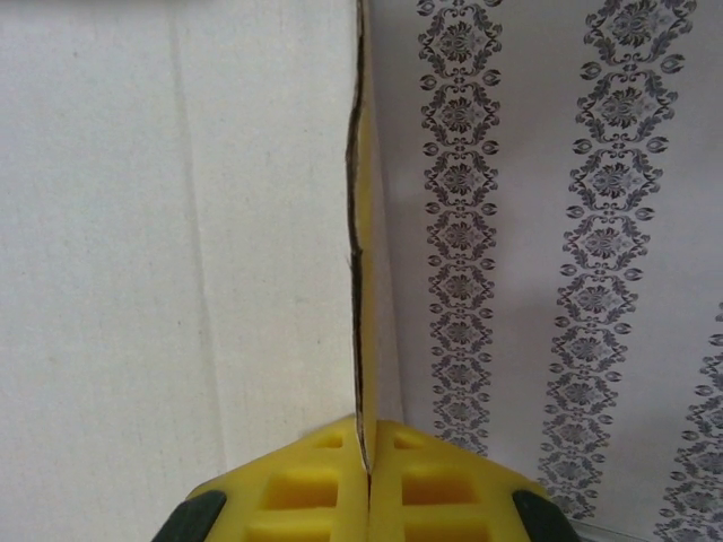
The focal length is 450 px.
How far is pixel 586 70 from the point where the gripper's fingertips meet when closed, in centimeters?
37.3

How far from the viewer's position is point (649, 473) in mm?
497

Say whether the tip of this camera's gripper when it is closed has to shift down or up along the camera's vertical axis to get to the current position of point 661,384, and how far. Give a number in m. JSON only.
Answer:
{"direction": "down", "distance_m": 0.075}

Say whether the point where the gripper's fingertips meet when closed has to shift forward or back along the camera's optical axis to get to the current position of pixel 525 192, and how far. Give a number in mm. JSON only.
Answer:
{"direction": "forward", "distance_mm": 319}

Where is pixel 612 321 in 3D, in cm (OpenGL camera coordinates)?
(24.9, -4.5, -43.7)

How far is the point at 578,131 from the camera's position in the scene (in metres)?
0.374

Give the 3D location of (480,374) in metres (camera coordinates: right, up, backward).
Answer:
(0.140, -0.116, -0.524)

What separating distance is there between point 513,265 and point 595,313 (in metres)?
0.093

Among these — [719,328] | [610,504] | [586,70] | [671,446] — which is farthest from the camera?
[610,504]

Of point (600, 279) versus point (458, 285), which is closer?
point (600, 279)

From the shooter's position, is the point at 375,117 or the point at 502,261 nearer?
the point at 375,117

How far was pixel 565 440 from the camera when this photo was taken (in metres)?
0.521

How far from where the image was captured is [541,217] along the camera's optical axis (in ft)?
1.371

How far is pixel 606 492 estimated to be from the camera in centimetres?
53.1

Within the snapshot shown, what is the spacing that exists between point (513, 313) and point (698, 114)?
0.767ft

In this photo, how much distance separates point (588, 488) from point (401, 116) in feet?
1.607

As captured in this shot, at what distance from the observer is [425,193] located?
44.8cm

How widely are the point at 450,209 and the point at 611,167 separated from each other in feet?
0.477

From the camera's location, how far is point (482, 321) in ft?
1.611

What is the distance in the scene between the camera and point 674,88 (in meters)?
0.337

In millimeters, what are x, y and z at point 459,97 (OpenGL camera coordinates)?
(87, 159, -395)

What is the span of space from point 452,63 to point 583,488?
0.511m

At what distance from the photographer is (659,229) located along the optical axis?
15.16 inches

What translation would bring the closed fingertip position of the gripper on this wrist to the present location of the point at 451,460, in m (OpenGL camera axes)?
(0.014, 0.004, 0.019)

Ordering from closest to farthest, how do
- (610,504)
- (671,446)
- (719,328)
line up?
(719,328) → (671,446) → (610,504)

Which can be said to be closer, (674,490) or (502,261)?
(502,261)

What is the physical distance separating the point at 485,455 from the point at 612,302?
0.886 feet
